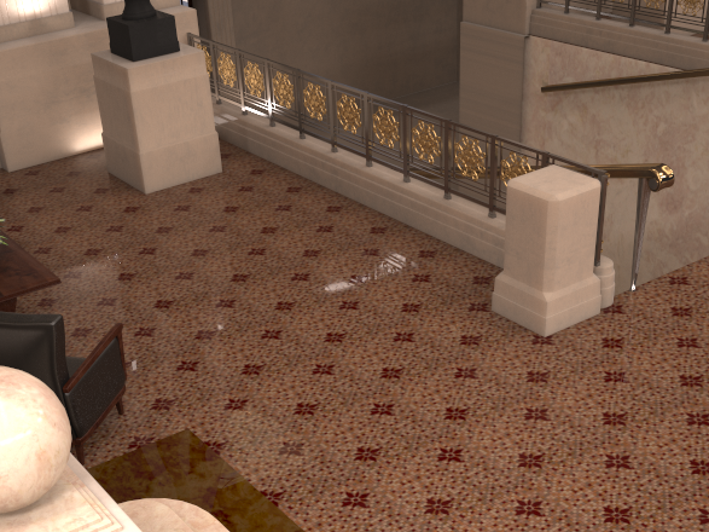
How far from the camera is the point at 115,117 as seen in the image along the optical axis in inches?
339

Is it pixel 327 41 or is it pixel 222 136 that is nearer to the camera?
pixel 222 136

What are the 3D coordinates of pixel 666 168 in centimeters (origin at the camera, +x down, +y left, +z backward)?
(-52, -173, -621)

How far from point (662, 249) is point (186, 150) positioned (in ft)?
17.7

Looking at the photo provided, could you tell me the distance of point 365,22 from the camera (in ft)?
65.6

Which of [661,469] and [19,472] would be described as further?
[661,469]

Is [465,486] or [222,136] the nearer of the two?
[465,486]

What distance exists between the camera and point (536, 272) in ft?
19.9

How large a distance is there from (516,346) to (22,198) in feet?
14.7

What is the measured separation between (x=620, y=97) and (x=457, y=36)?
1032 centimetres

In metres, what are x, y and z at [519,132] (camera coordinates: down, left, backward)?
(-1.48, -1.87, -12.64)

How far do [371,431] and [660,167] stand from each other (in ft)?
7.50

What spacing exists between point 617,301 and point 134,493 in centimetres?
316

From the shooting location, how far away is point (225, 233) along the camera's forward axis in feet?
25.4

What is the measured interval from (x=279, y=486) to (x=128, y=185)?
14.5 ft

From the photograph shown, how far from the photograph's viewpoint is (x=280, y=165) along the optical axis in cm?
894

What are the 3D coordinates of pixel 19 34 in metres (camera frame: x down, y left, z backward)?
(-1.90, 2.80, -9.21)

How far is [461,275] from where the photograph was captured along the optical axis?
692 centimetres

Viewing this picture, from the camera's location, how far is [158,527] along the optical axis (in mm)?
4442

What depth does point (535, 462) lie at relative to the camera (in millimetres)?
5023

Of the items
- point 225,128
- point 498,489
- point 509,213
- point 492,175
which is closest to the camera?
point 498,489

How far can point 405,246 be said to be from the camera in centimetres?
737

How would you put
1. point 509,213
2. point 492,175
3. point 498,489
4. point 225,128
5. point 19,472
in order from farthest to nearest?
point 225,128 > point 492,175 > point 509,213 > point 498,489 > point 19,472
